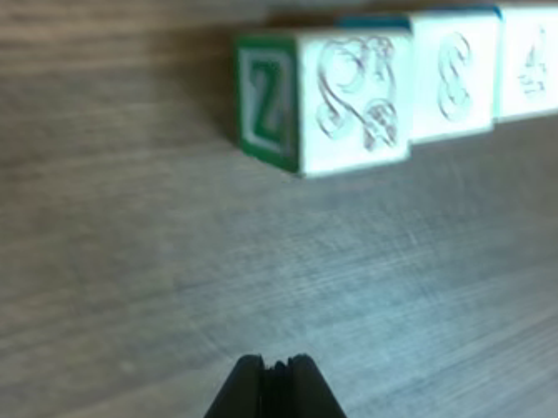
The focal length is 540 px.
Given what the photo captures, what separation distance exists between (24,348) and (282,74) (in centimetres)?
8.6

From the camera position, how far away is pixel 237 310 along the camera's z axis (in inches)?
5.99

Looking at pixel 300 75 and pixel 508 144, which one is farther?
pixel 508 144

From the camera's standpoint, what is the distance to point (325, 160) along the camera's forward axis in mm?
115

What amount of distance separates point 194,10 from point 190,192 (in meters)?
0.04

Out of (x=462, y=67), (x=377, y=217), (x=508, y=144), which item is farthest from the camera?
(x=508, y=144)

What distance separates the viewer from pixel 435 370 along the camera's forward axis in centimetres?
20.4

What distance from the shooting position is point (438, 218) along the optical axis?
0.601ft

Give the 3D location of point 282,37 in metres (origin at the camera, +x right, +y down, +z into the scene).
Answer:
(0.001, -0.035, 0.110)

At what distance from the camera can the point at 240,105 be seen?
0.434 feet

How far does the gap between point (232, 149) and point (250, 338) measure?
0.184 feet

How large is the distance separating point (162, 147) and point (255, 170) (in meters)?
0.03

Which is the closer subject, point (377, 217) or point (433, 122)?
point (433, 122)

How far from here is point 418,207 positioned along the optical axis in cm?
17.7

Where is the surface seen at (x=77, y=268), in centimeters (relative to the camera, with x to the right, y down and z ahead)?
(-4.7, 1.4, 12.7)

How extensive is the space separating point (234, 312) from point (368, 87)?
7.3 cm

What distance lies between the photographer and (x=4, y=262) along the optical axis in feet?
0.39

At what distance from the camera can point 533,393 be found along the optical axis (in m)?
0.25

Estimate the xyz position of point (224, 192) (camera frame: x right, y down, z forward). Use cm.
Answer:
(-1.4, -0.4, 14.0)

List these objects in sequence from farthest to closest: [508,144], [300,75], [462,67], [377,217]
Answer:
[508,144], [377,217], [462,67], [300,75]

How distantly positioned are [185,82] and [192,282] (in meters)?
0.05

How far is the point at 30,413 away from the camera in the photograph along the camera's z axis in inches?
5.12

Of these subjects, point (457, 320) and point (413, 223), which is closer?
point (413, 223)
